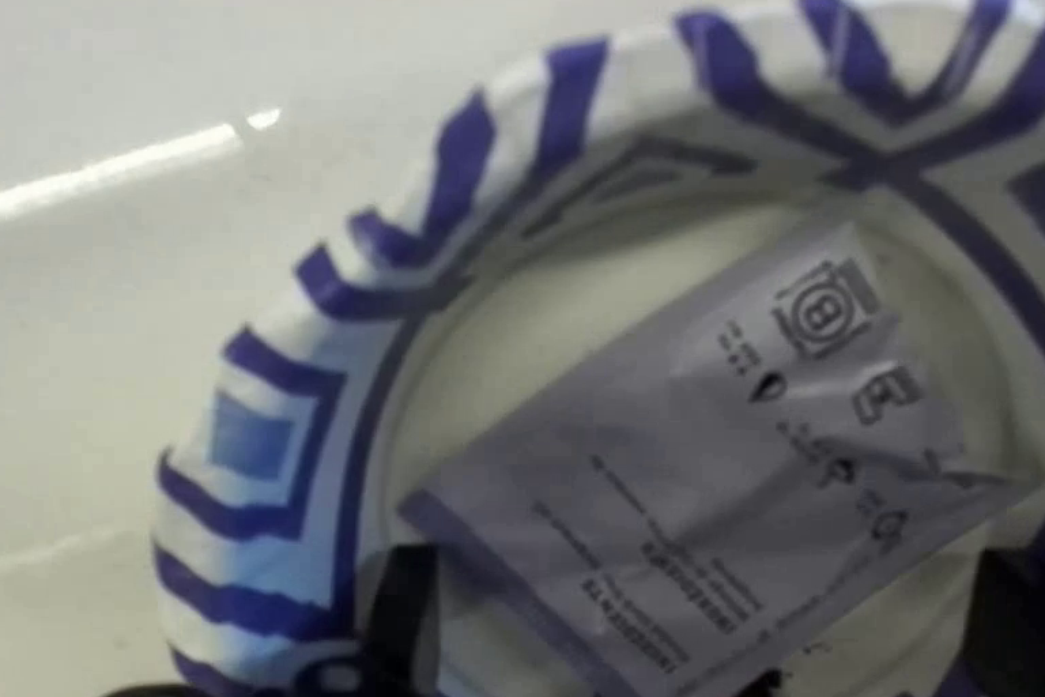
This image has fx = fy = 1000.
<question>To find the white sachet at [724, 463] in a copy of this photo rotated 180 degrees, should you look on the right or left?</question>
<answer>left</answer>
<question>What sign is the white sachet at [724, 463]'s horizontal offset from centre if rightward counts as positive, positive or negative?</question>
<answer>positive</answer>
